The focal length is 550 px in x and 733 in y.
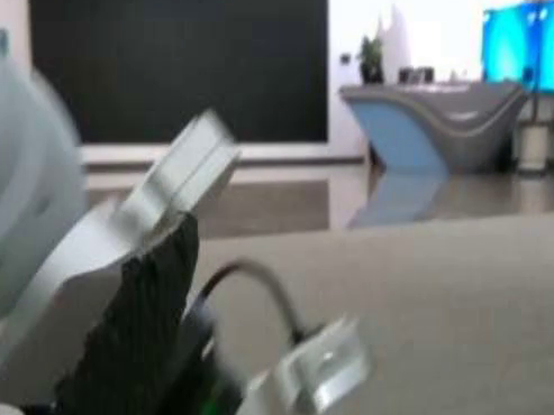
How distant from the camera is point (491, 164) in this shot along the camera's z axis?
622.2 centimetres

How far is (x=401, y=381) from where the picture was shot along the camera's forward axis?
139.1cm

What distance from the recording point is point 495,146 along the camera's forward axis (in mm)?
6199

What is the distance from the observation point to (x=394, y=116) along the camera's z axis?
6518 millimetres
